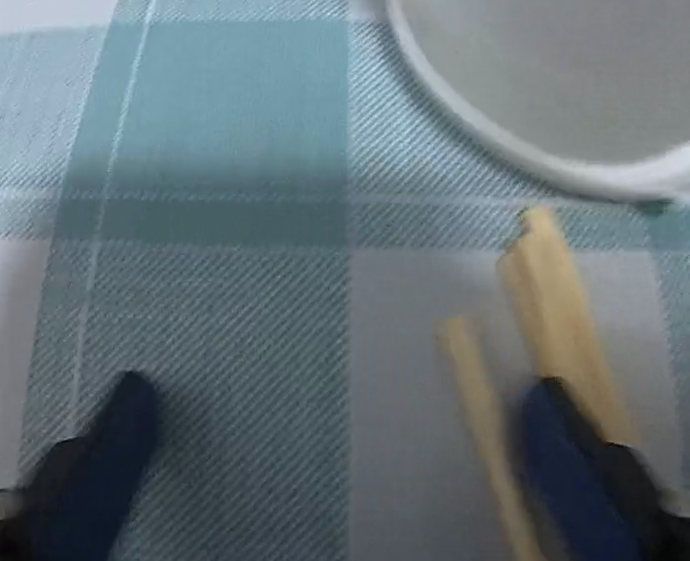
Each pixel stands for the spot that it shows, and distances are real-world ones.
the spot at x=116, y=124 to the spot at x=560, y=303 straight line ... 4.6 inches
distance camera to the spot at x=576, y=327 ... 4.9 inches
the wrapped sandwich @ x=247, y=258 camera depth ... No wrapped sandwich in this image
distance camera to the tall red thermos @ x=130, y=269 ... No tall red thermos visible
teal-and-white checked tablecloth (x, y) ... x=221, y=173
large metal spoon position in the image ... Not in view
